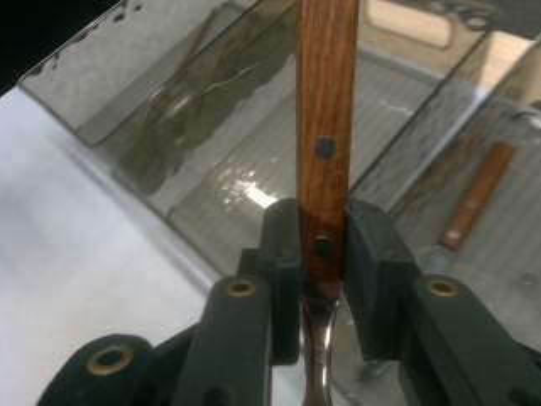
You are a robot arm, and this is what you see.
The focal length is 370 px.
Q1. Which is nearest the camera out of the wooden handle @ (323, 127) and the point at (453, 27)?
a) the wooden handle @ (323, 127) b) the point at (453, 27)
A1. a

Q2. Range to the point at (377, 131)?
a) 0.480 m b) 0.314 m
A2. b

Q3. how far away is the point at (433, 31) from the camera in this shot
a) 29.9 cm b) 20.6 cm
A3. a

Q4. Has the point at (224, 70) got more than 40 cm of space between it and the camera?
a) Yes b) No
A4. b

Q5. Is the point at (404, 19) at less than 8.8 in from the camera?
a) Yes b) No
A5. b

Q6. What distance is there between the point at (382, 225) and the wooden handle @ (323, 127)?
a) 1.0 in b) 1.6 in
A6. a

